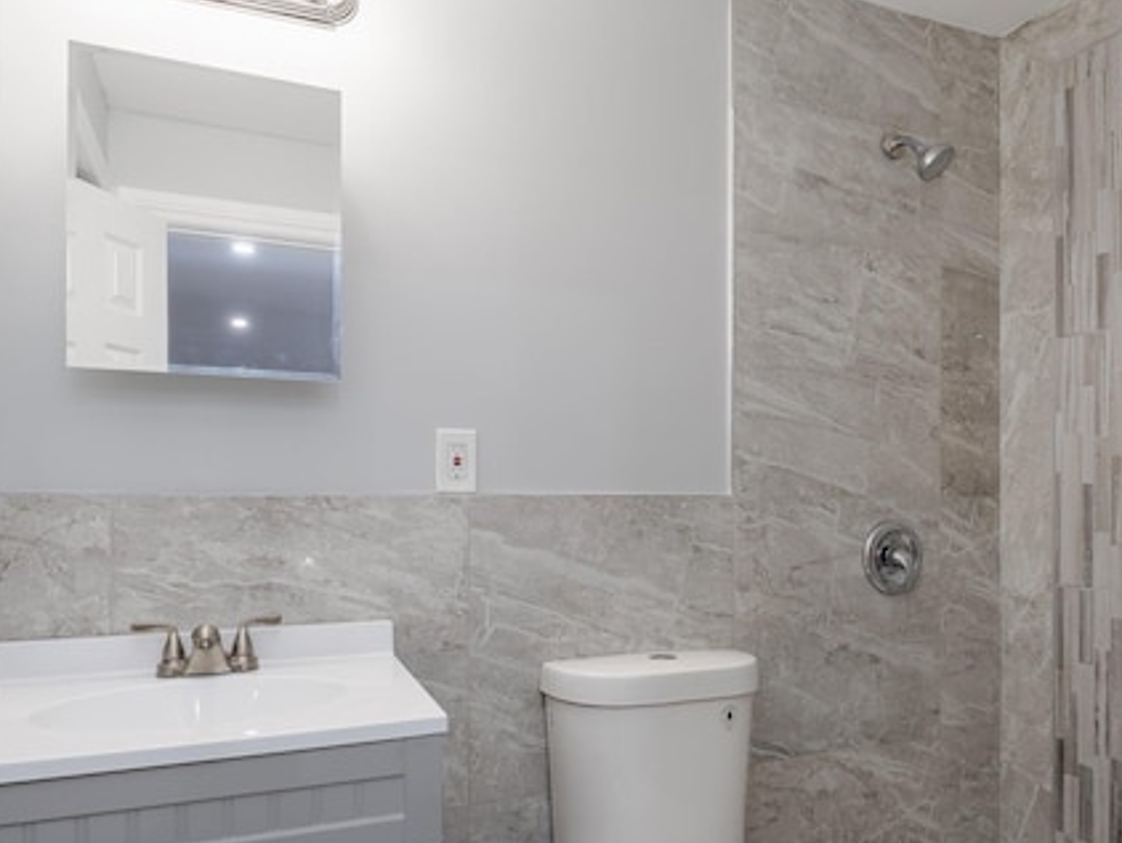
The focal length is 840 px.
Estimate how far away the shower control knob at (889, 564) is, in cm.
197.6
